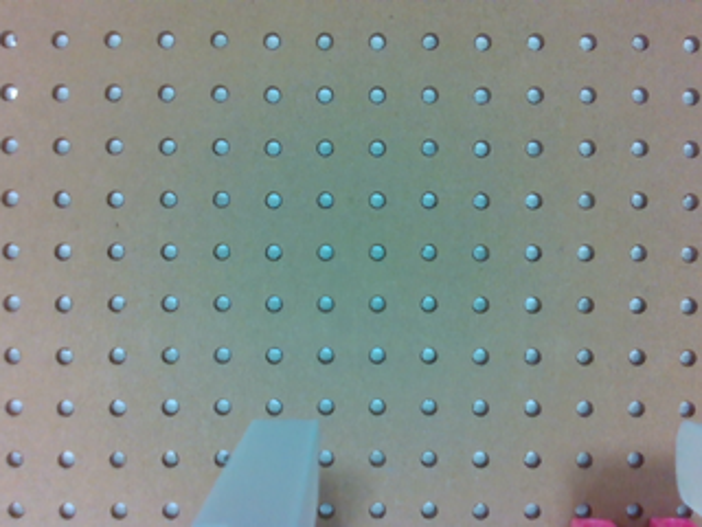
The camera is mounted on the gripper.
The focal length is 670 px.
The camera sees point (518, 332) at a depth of 12.9 inches.
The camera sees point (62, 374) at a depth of 12.7 inches.
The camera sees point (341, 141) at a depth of 12.7 inches.
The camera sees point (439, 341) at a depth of 12.9 inches.
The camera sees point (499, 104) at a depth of 12.7 inches.
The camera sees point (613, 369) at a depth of 13.0 inches.
